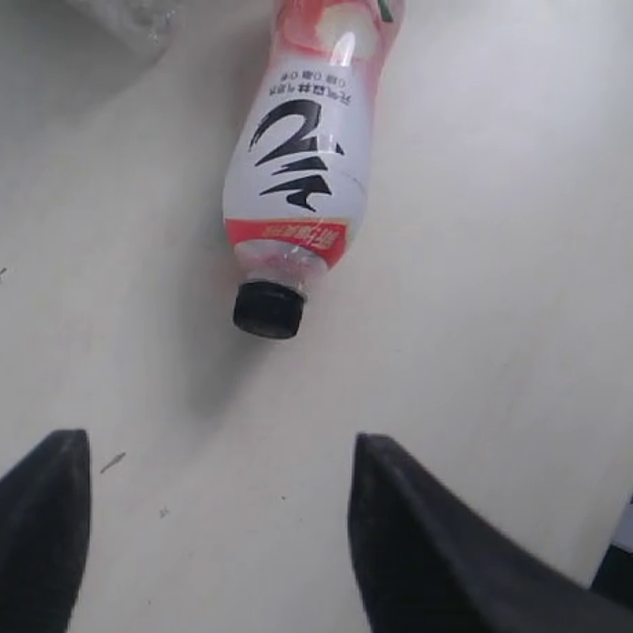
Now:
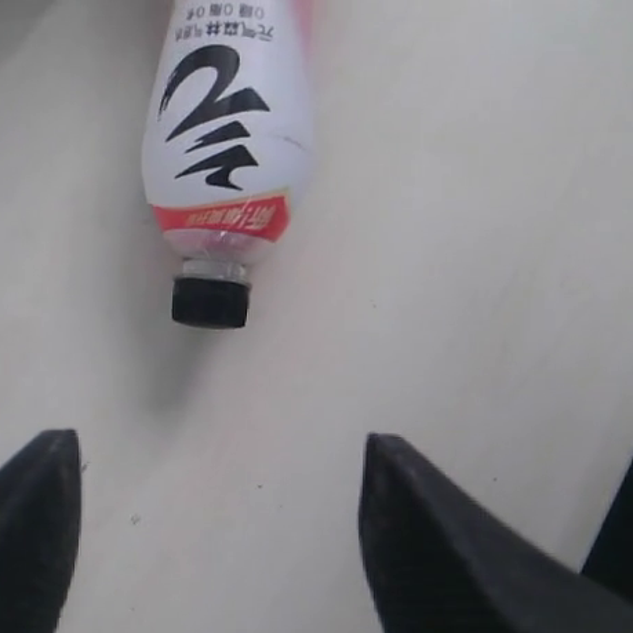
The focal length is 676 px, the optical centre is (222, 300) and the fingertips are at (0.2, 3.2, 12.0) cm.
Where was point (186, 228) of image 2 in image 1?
[262, 238]
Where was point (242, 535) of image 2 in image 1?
[260, 542]
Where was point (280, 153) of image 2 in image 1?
[349, 190]
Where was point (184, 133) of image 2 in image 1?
[272, 160]
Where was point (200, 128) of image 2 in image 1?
[286, 158]
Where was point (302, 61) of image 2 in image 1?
[369, 130]
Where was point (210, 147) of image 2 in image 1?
[293, 173]
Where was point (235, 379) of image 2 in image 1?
[272, 394]
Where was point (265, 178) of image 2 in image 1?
[335, 206]
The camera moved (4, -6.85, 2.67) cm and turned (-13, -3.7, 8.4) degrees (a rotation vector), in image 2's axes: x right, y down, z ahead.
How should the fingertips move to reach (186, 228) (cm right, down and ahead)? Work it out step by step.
Same point in image 1: (262, 238)
Lens distortion: small
With the camera's turn undone = (262, 238) rotated by (13, 3.7, -8.4) degrees = (287, 68)
Parallax in y = 68 − 228 = -160 px
Pixels from centre = 68 − 300 = -232 px
Depth = (focal length × move down − pixels from centre × move ahead) ÷ parallax = (676 × (-6.85) − (-232) × 2.67) ÷ (-160) = (-4630.6 − (-619.44)) ÷ (-160) = -4011.16 ÷ (-160) = 25.1 cm
Right of the camera = (x − centre x) × depth ÷ focal length = (186 − 222) × 25.1 ÷ 676 = -1.3 cm
Down from the camera = (y − centre y) × depth ÷ focal length = (228 − 300) × 25.1 ÷ 676 = -2.7 cm
Offset = (right, down, depth) − fingertips = (-1.3, -2.7, 25.1) − (0.2, 3.2, 12.0) = (-1.5, -5.9, 13.1) cm
Would the fingertips close on that exact spot? no
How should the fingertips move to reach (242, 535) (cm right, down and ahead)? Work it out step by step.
Same point in image 1: (260, 542)
Lens distortion: small
With the camera's turn undone = (260, 542) rotated by (13, 3.7, -8.4) degrees = (324, 370)
Parallax in y = 370 − 535 = -165 px
Pixels from centre = 370 − 300 = 70 px
Depth = (focal length × move down − pixels from centre × move ahead) ÷ parallax = (676 × (-6.85) − 70 × 2.67) ÷ (-165) = (-4630.6 − 186.9) ÷ (-165) = -4817.5 ÷ (-165) = 29.2 cm
Right of the camera = (x − centre x) × depth ÷ focal length = (242 − 222) × 29.2 ÷ 676 = 0.9 cm
Down from the camera = (y − centre y) × depth ÷ focal length = (535 − 300) × 29.2 ÷ 676 = 10.2 cm
Offset = (right, down, depth) − fingertips = (0.9, 10.2, 29.2) − (0.2, 3.2, 12.0) = (0.7, 7.0, 17.2) cm
Would the fingertips close on that exact spot? no
